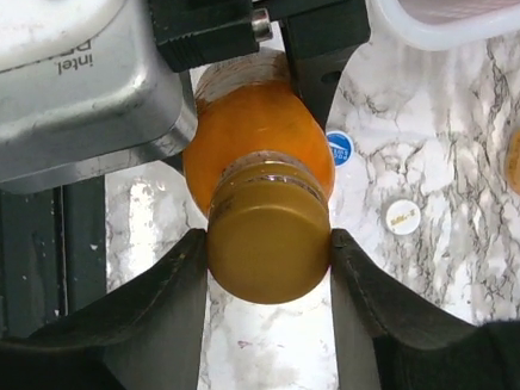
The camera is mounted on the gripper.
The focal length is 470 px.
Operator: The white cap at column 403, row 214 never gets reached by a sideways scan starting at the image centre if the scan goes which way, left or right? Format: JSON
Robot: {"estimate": "left"}
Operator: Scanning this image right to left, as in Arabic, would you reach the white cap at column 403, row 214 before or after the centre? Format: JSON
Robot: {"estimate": "before"}
